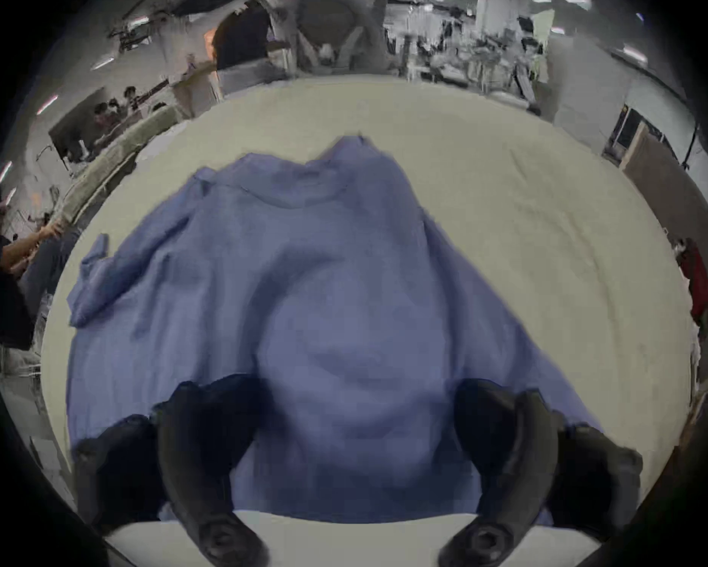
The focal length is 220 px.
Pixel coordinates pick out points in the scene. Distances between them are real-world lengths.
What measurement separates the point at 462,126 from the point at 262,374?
0.406 metres

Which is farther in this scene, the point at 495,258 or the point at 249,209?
the point at 249,209

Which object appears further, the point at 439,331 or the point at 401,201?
the point at 401,201

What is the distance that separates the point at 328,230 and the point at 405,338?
10.1 cm

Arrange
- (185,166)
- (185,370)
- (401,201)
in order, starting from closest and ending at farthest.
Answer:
(185,370) → (401,201) → (185,166)

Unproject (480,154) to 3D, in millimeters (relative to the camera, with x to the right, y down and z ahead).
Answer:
(154, -158, 204)

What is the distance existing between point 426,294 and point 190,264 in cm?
20.3

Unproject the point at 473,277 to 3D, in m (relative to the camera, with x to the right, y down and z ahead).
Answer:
(0.073, -0.004, 0.120)

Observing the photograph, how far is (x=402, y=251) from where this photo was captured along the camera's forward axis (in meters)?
0.157

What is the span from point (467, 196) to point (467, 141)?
5.58 inches

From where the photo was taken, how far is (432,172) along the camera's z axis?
0.579 feet

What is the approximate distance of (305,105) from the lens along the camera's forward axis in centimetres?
31.8

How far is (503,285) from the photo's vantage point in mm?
116

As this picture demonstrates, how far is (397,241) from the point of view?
161 millimetres

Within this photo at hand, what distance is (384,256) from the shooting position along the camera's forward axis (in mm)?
156

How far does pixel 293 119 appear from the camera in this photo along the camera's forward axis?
0.272m

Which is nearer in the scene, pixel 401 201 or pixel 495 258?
pixel 495 258

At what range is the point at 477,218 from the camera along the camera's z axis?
0.479 ft

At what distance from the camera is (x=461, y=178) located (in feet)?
0.568

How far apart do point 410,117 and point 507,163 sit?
162 mm

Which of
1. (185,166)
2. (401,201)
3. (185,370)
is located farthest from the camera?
(185,166)

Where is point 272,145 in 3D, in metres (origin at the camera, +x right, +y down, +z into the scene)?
(-0.102, -0.172, 0.222)

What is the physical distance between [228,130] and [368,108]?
25.6 centimetres
